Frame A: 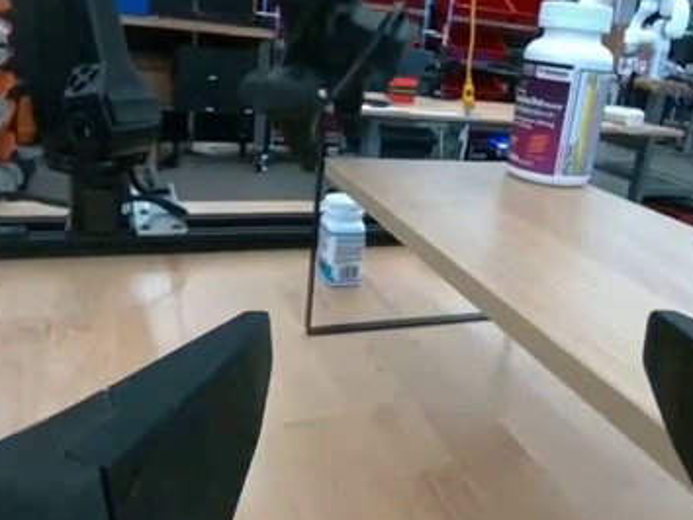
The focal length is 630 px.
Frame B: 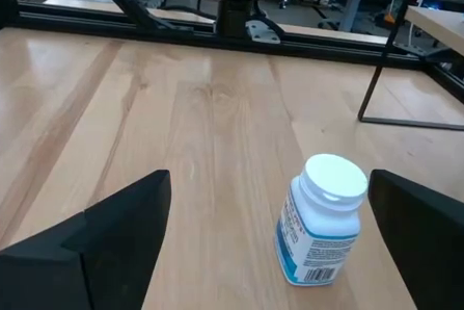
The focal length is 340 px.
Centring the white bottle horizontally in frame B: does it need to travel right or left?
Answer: left
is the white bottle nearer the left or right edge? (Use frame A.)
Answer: right
